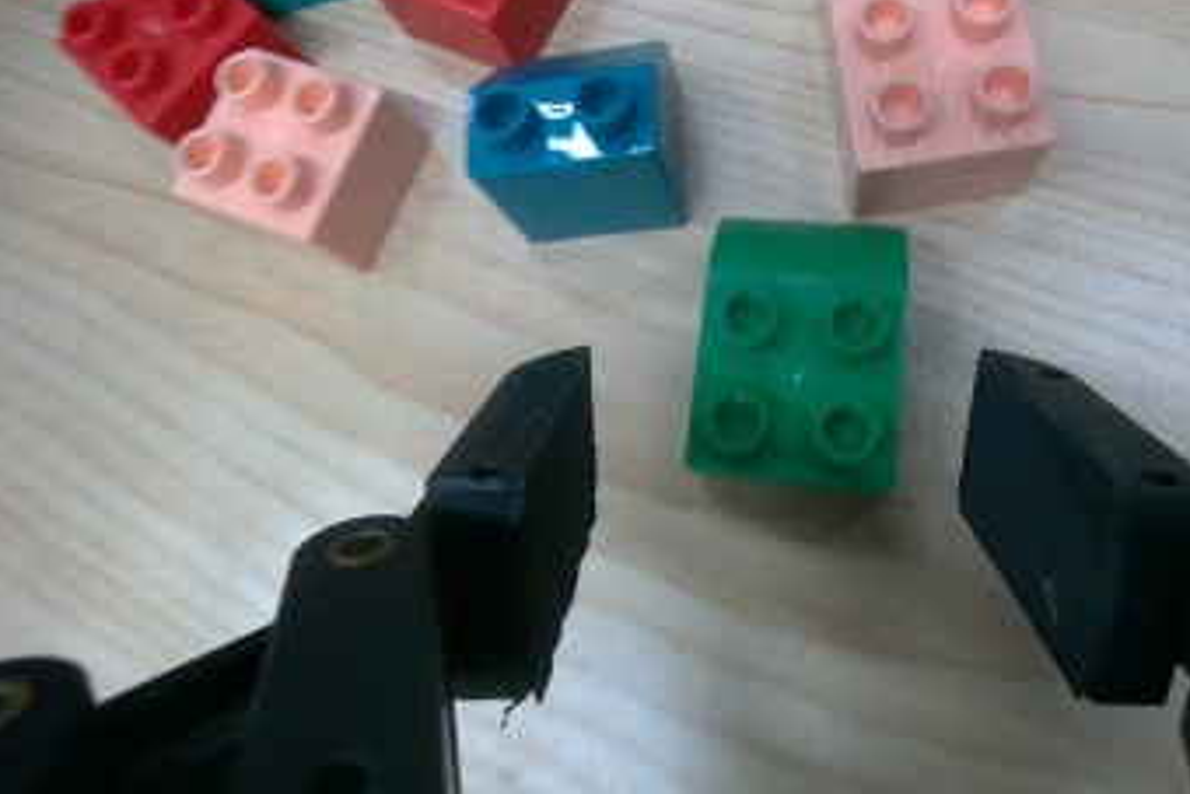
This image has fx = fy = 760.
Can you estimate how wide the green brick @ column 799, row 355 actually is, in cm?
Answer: 3.1 centimetres.
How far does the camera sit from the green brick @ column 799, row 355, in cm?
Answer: 11.8 centimetres.
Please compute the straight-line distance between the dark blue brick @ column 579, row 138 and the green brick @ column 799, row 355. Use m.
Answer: 0.049 metres.
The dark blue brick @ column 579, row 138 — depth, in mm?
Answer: 120 millimetres.
